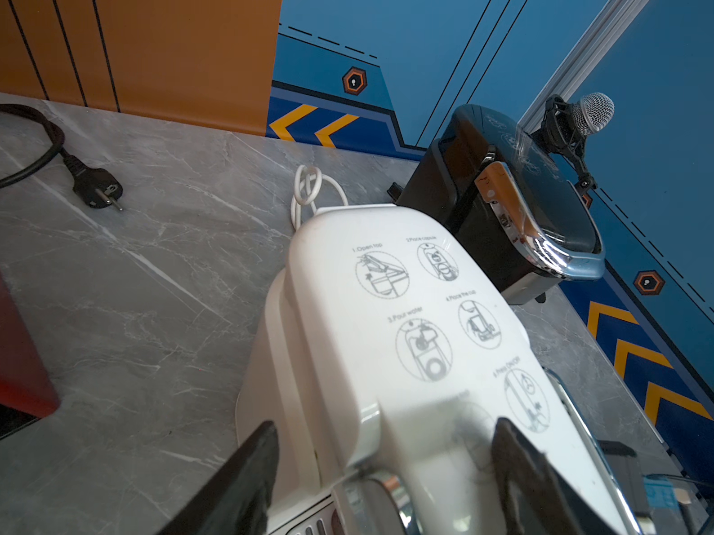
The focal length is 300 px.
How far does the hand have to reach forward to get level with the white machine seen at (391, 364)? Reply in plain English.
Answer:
For the fingertips to be even with the white machine seen at (391, 364), the arm must advance 0.016m.
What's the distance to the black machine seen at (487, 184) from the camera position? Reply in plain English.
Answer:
The black machine seen at (487, 184) has a depth from the camera of 0.254m.
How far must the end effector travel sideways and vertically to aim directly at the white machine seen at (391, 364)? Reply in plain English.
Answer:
Depth aside, aligning with the white machine seen at (391, 364) needs a move of 0.002m right and 0.012m up.
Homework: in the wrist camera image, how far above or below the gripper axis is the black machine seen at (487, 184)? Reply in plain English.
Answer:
In the wrist view, the vertical jog that puts the tool tip in line with the black machine seen at (487, 184) is 0.030m up.
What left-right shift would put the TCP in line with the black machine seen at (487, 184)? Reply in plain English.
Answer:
Seen from the wrist camera, the black machine seen at (487, 184) is offset from the fingertips by 0.085m right.
